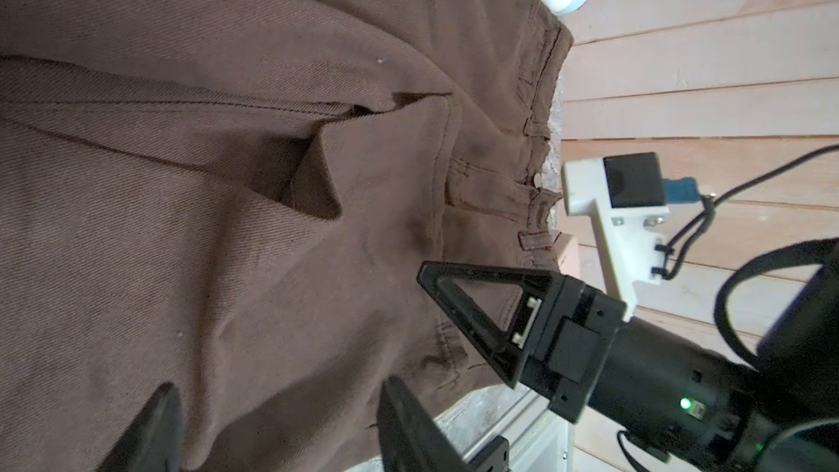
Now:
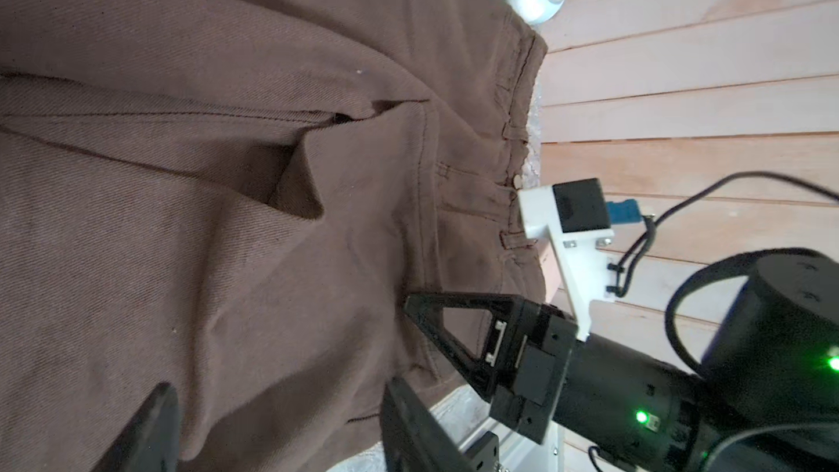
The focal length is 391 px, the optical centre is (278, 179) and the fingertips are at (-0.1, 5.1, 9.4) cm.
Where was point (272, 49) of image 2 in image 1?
[289, 34]
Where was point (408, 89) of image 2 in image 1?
[430, 80]
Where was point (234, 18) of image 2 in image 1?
[250, 0]
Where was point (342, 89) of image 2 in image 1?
[362, 80]
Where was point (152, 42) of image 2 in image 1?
[160, 23]
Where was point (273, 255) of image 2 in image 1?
[287, 258]
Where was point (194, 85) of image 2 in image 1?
[204, 72]
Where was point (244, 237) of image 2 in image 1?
[257, 238]
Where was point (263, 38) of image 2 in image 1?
[280, 22]
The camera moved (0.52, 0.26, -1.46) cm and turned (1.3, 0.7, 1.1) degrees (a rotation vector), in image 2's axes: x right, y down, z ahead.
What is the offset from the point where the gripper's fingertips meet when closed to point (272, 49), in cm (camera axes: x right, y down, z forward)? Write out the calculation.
Same point in image 1: (289, 34)
Lens distortion: small
With the camera's turn undone = (289, 34) rotated by (-1.3, -0.7, -1.1) degrees = (281, 44)
Disparity in x = 281 - 272 = 9 px, too small to triangulate
Depth ≈ 19.9 cm
Right of the camera ≈ -0.3 cm
Down from the camera ≈ -6.2 cm
From the fingertips = (right, down, depth) - fingertips = (-0.3, -6.2, 19.9) - (-0.1, 5.1, 9.4) = (-0.2, -11.3, 10.5) cm
Between the fingers? no
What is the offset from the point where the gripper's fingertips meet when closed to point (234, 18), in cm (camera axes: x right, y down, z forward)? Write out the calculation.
Same point in image 1: (250, 0)
Lens distortion: small
With the camera's turn undone = (250, 0) rotated by (-1.3, -0.7, -1.1) degrees = (242, 11)
Disparity in x = 242 - 234 = 8 px, too small to triangulate
Depth ≈ 18.2 cm
Right of the camera ≈ -2.0 cm
Down from the camera ≈ -7.0 cm
From the fingertips = (right, down, depth) - fingertips = (-2.0, -7.0, 18.2) - (-0.1, 5.1, 9.4) = (-1.9, -12.1, 8.8) cm
Between the fingers? no
